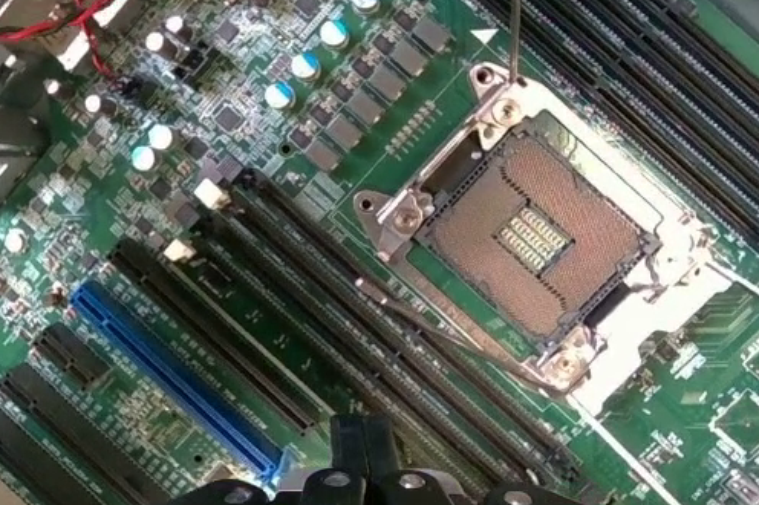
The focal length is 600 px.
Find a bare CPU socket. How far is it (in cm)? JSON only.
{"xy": [534, 234], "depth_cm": 19.6}
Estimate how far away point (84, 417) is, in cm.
21.6
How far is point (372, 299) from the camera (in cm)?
20.2
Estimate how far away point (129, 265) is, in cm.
20.0
